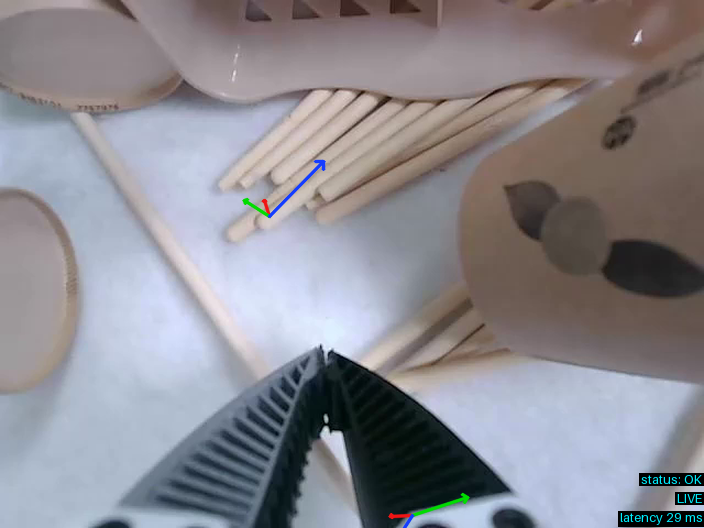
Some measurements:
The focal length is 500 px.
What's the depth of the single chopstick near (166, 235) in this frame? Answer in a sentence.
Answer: The camera is separated from the single chopstick near (166, 235) by 15.7 cm.
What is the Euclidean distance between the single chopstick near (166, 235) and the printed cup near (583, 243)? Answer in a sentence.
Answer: distance from the single chopstick near (166, 235) to the printed cup near (583, 243) is roughly 12.3 cm
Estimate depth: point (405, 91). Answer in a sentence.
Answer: Point (405, 91) sits 15.3 cm from the camera.
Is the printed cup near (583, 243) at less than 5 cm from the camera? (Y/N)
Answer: N.
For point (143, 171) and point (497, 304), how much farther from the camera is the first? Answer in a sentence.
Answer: From the camera, point (143, 171) is more distant than point (497, 304) by 6.2 cm.
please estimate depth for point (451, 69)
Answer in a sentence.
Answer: Looking through the camera, point (451, 69) is about 15.2 cm away.
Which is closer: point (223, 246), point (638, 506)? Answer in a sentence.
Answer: Of point (223, 246) and point (638, 506), the camera is closer to point (638, 506).
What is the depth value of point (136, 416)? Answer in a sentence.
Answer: The camera sees point (136, 416) at a depth of 14.7 cm.
